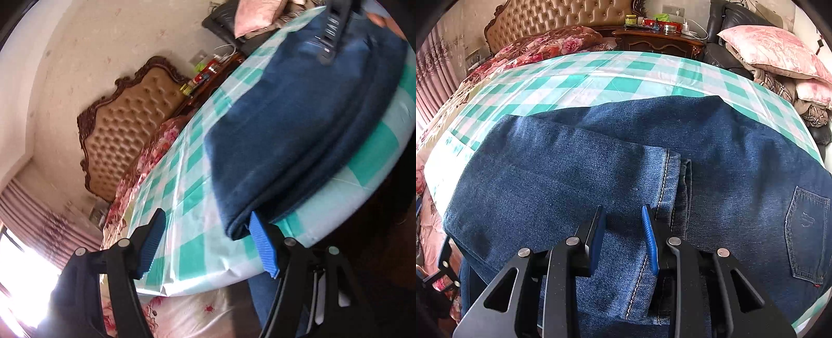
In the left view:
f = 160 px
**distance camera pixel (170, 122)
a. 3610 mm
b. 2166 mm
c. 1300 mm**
c

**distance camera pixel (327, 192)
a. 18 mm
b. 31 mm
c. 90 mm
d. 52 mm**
c

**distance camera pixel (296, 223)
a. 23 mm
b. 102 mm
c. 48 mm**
b

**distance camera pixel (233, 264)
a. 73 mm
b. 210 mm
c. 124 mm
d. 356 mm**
c

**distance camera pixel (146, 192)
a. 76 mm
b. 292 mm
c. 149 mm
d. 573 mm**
d

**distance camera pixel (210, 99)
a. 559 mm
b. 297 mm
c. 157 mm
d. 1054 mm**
a

